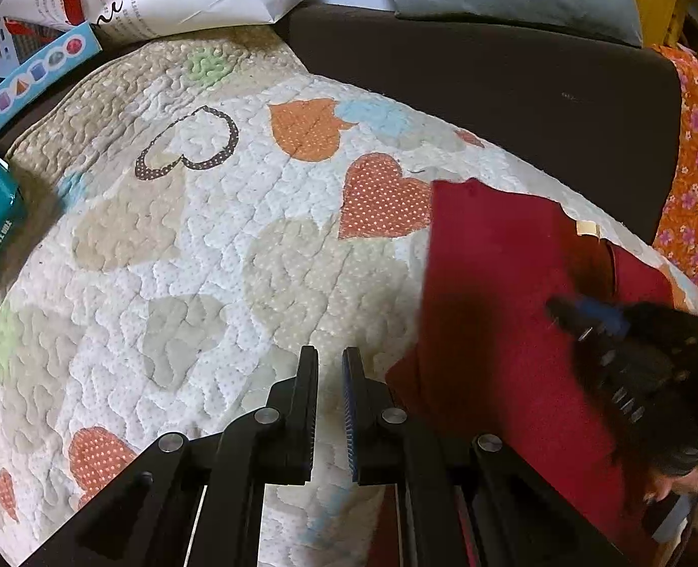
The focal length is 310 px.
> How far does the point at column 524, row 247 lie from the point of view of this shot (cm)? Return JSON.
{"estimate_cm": 23.8}
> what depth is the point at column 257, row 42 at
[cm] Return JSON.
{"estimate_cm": 34.8}
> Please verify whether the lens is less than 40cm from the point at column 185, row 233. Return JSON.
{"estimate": true}
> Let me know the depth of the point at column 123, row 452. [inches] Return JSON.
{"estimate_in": 5.4}
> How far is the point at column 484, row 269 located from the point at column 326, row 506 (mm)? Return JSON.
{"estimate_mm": 197}
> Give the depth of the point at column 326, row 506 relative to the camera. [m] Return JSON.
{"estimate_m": 0.153}
